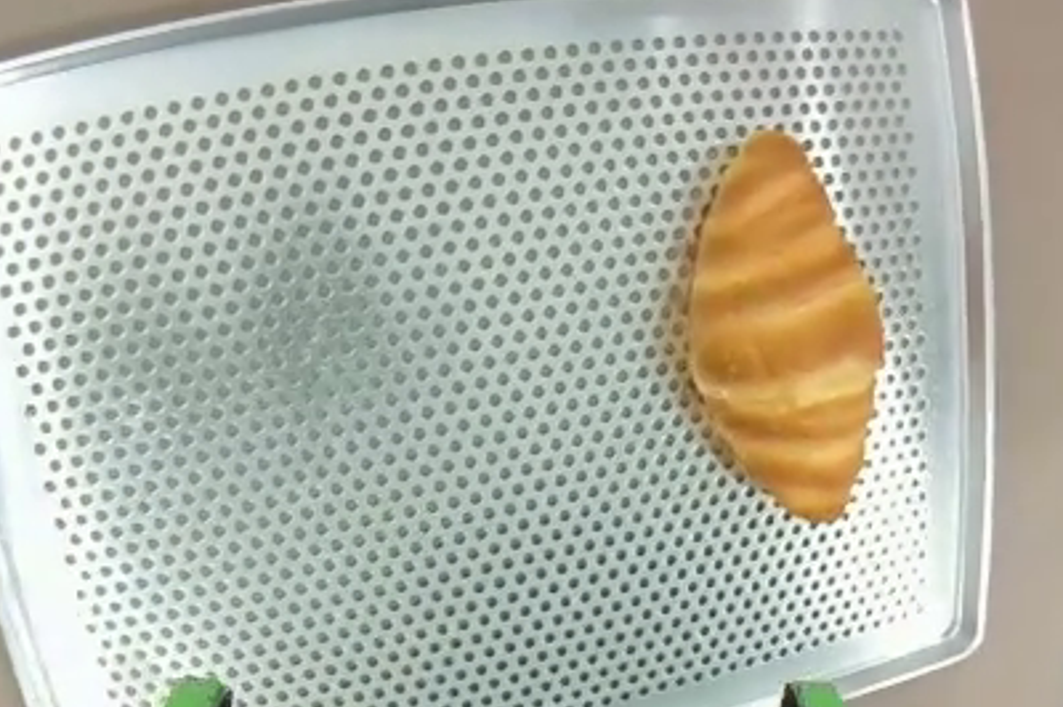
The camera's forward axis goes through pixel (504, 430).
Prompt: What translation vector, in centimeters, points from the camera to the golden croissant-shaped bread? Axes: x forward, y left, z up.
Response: 31.5, -9.5, 2.8

